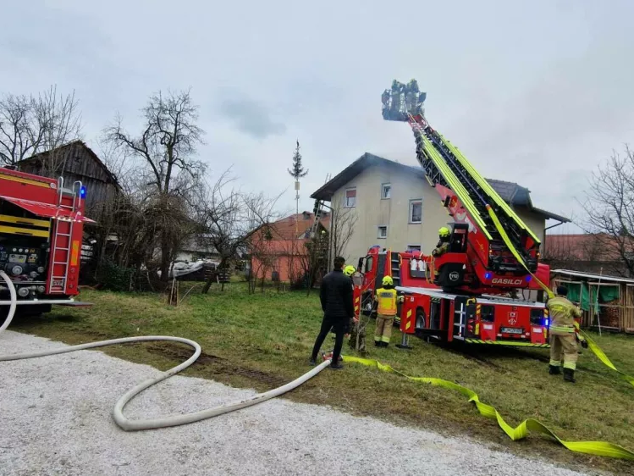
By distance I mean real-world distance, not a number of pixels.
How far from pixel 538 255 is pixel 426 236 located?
1578cm

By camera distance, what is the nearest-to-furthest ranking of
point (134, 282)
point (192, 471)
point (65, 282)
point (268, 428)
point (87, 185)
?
point (192, 471), point (268, 428), point (65, 282), point (134, 282), point (87, 185)

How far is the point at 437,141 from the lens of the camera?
41.7ft

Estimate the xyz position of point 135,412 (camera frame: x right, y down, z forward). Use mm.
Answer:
(-1732, 1656, 4208)

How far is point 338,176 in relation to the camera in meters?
27.5

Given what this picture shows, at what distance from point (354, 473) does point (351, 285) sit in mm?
3460

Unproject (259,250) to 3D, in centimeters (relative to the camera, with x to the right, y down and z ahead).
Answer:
(-272, 58, 2102)

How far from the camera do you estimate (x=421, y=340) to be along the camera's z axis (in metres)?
10.1

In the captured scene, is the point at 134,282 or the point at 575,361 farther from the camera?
the point at 134,282

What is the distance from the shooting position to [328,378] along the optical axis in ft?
18.8

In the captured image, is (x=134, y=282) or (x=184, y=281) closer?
(x=134, y=282)

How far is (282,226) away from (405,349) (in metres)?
27.0

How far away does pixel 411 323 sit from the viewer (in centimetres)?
922

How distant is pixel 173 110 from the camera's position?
23.3 m

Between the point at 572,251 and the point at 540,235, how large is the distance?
39.1 feet

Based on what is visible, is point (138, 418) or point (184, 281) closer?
point (138, 418)

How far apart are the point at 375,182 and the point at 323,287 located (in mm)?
20890

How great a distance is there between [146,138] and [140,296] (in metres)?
10.6

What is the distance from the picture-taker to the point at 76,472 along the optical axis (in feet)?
10.0

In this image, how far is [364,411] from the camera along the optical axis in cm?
454

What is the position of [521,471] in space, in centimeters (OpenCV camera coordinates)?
(154, 175, 337)

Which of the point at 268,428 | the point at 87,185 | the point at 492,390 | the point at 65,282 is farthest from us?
the point at 87,185

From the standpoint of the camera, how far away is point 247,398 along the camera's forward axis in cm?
470
